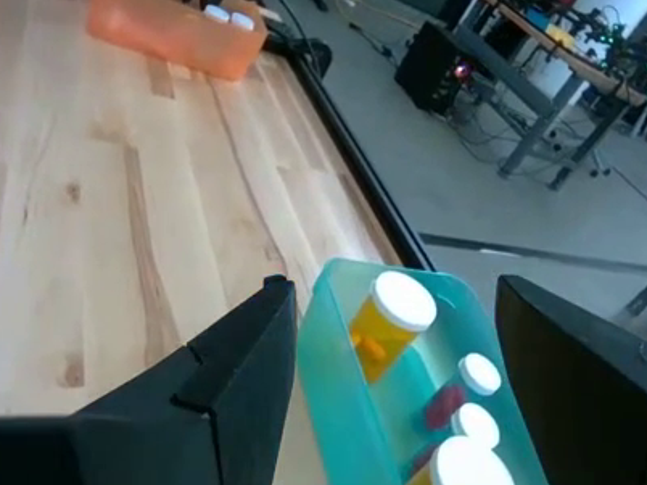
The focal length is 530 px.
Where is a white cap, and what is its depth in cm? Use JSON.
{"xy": [403, 300], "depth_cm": 34.0}
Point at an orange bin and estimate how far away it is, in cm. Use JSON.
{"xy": [139, 18], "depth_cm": 53.3}
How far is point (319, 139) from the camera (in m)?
0.604
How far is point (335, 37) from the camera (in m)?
3.939
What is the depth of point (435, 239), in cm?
230.4
